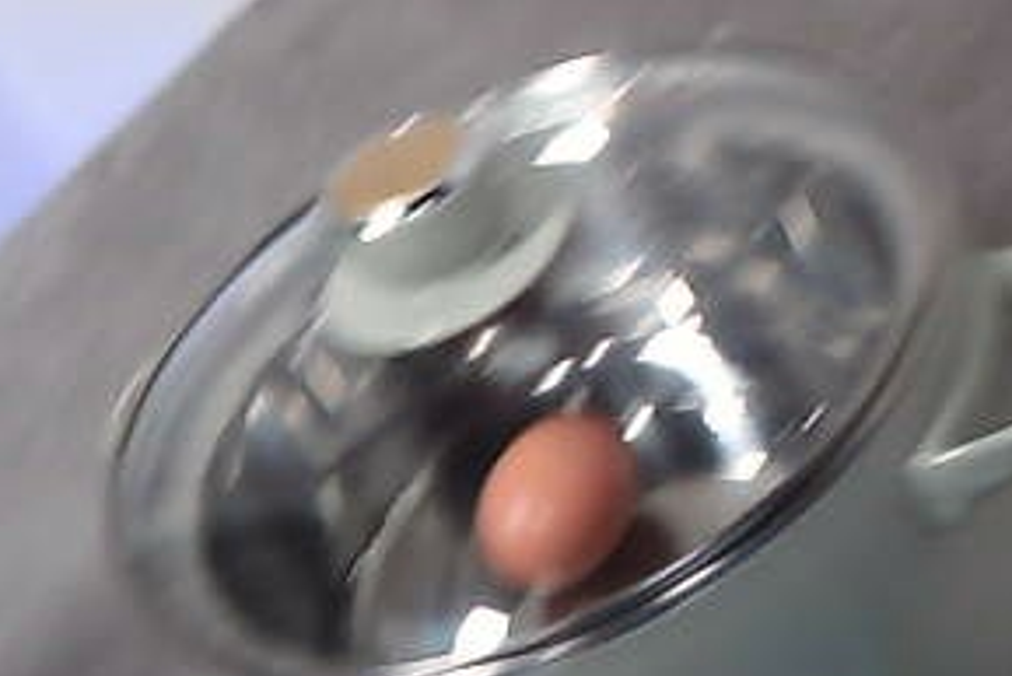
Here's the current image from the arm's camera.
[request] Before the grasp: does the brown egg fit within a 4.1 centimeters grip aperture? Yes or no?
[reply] No
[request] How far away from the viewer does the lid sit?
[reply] Around 46.5 centimeters.
